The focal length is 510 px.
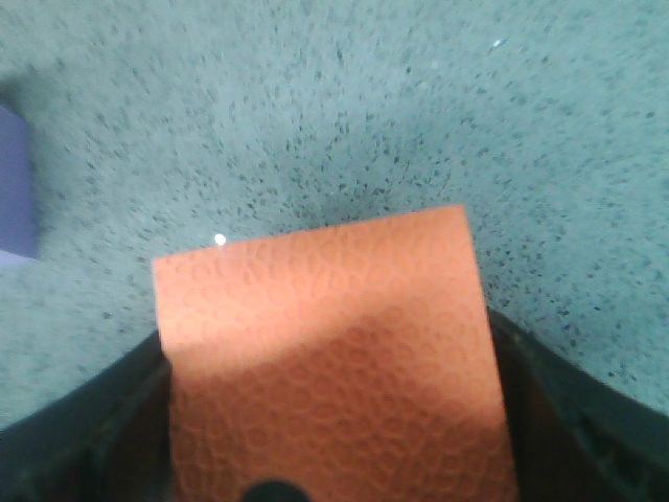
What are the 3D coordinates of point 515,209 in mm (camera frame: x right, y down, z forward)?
(70, -7, 200)

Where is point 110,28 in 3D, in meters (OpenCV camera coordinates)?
(-0.099, -0.087, 0.227)

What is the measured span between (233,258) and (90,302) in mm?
134

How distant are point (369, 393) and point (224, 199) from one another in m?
0.135

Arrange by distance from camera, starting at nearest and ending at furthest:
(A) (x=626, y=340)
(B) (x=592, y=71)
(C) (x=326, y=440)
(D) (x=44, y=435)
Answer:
(D) (x=44, y=435) < (C) (x=326, y=440) < (A) (x=626, y=340) < (B) (x=592, y=71)

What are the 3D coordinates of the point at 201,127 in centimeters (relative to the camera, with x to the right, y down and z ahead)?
(-5.6, -4.2, 21.6)

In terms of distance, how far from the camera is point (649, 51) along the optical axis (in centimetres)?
20.8

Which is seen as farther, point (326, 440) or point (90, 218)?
point (90, 218)

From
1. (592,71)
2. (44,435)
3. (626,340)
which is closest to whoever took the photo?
(44,435)

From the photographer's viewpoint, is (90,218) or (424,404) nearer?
(424,404)

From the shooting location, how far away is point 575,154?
20.2 cm

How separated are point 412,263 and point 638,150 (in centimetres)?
15.2

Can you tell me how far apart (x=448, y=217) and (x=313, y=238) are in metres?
0.026

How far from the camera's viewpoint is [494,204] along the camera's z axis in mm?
201

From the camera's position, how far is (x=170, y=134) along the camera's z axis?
21.6 cm

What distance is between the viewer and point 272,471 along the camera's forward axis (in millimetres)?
88

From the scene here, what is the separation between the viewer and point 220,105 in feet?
0.714

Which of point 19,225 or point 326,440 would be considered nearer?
point 326,440

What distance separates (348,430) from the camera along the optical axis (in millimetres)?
89

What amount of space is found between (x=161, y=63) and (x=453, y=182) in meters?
0.134

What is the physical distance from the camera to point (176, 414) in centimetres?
9.0

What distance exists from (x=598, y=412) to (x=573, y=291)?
0.423 ft

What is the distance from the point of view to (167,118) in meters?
0.217
